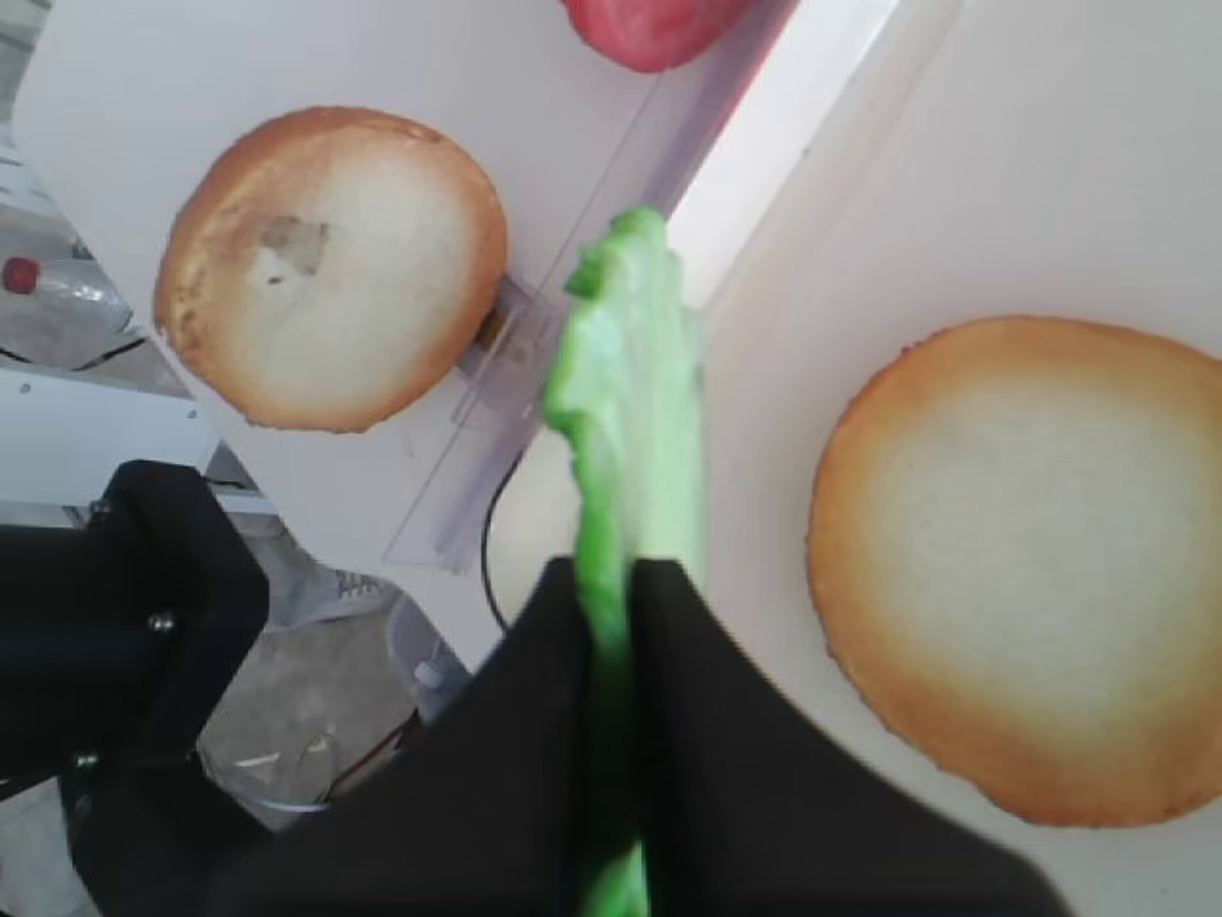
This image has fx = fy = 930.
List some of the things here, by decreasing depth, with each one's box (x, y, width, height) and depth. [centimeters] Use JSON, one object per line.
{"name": "clear plastic bottle", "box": [2, 258, 130, 74], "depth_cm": 87.8}
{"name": "white tray", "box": [15, 0, 774, 665], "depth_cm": 45.9}
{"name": "round bread bun", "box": [155, 107, 353, 325], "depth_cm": 24.5}
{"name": "white tray", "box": [708, 0, 514, 917], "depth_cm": 20.6}
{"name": "round bread bun", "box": [808, 317, 414, 508], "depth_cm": 18.6}

